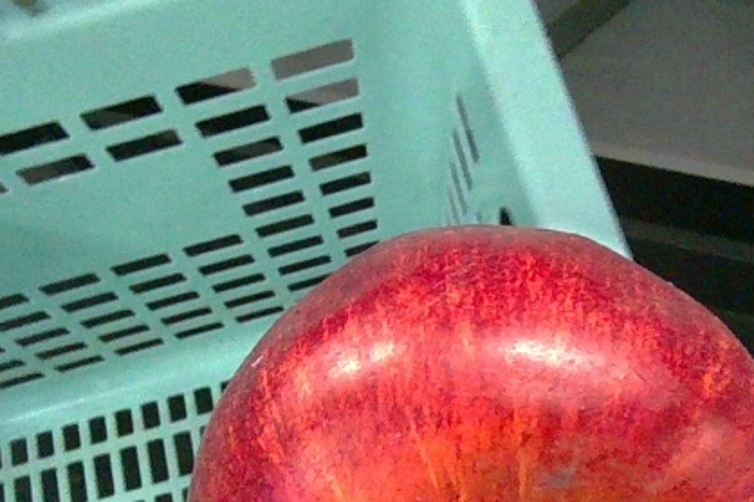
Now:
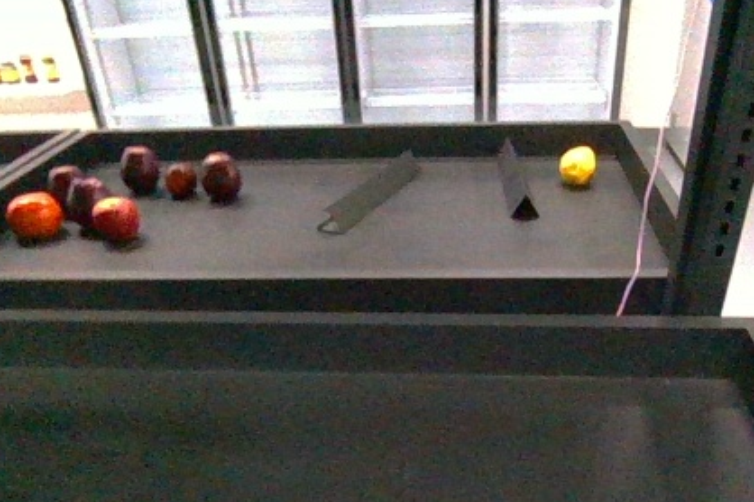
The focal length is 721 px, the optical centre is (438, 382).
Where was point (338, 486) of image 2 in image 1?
hidden
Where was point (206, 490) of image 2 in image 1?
hidden
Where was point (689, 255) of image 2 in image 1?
out of view
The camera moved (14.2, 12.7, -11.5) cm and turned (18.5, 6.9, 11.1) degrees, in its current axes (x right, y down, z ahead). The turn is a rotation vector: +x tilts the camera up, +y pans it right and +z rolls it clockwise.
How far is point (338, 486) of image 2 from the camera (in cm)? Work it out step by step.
Same point in image 1: hidden, so can't triangulate
Depth by eye ≈ 70.7 cm
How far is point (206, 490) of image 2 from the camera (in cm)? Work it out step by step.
Same point in image 1: hidden, so can't triangulate
Depth by eye ≈ 70.4 cm
